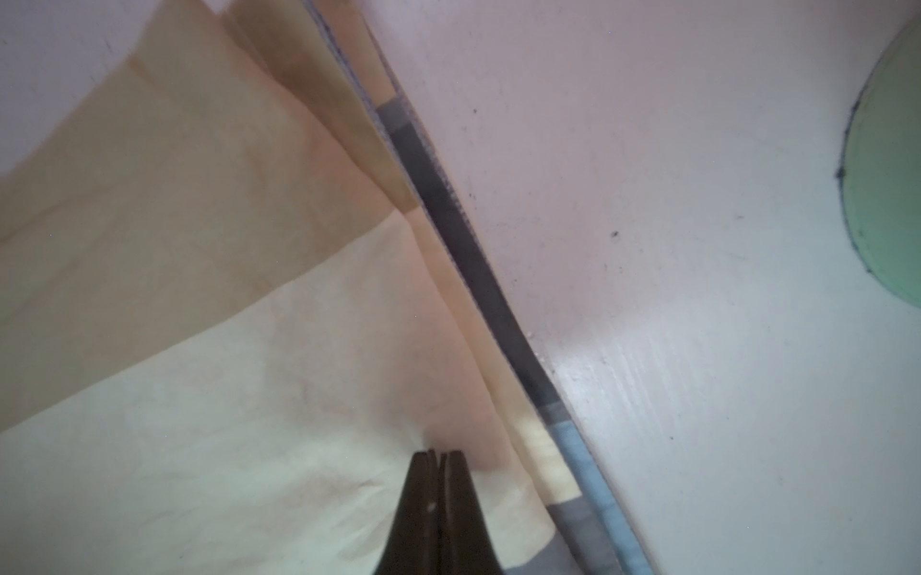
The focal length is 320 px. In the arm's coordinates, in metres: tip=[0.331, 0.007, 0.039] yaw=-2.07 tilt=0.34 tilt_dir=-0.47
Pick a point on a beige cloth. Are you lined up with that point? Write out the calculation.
Beige cloth: pixel (241, 342)
Where the gripper would land: (448, 436)
Offset right in the picture ≈ -0.069 m
Offset up in the picture ≈ 0.032 m
Picture right, in the arm's axes = (cos(yaw), sin(yaw)) = (cos(-2.07), sin(-2.07)) = (-0.479, -0.878)
Picture up, in the arm's axes = (-sin(yaw), cos(yaw)) = (0.878, -0.479)
Move = offset right * picture right + offset up * picture up = -0.069 * (-0.479, -0.878) + 0.032 * (0.878, -0.479) = (0.061, 0.045) m
Goal = tip + move = (0.331, 0.007) + (0.061, 0.045) = (0.392, 0.052) m
Length of the move = sqrt(0.061^2 + 0.045^2) = 0.076 m
Lined up (within 0.02 m)? 0.076 >= 0.02, so no
